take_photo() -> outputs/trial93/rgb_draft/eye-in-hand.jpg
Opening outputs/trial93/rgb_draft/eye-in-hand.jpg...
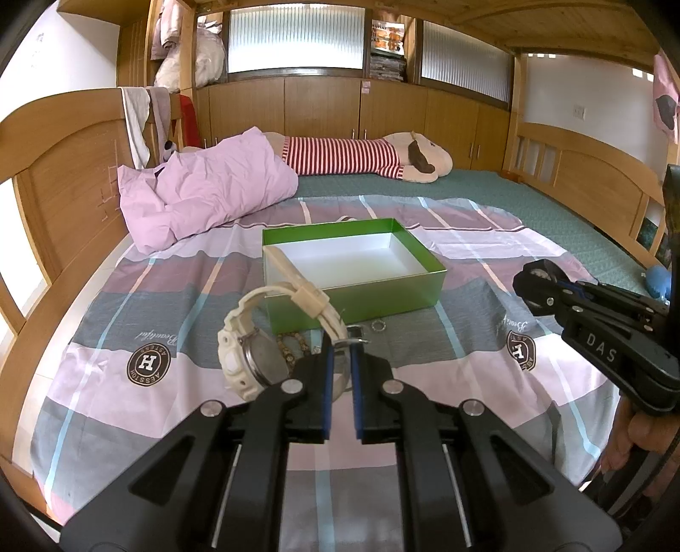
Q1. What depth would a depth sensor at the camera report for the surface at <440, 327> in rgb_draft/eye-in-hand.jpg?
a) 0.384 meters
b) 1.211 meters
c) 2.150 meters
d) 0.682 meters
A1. a

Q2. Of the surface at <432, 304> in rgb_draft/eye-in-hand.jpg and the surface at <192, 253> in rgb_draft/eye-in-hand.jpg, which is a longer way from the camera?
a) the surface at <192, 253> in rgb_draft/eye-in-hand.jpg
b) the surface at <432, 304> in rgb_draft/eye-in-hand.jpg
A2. a

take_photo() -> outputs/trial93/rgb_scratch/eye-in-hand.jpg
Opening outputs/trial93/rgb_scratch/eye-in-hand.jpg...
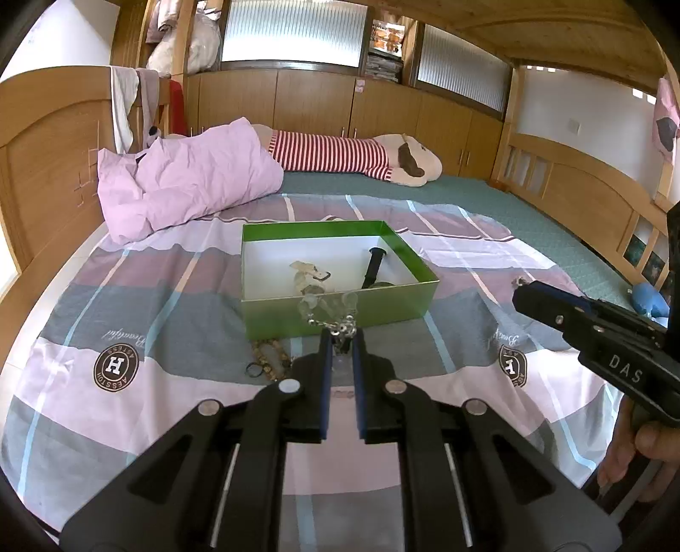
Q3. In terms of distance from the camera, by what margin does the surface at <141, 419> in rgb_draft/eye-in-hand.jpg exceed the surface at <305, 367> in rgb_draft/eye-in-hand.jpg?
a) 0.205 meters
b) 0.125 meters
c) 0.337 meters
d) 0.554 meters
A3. b

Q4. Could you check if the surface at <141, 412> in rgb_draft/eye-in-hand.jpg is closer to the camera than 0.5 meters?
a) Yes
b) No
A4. a

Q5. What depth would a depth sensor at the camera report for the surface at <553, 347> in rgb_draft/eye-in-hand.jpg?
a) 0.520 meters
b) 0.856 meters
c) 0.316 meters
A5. c

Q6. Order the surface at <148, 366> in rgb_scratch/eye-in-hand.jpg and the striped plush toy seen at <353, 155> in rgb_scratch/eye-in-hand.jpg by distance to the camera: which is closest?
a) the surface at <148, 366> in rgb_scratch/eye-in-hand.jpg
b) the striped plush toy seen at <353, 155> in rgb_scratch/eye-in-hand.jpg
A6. a

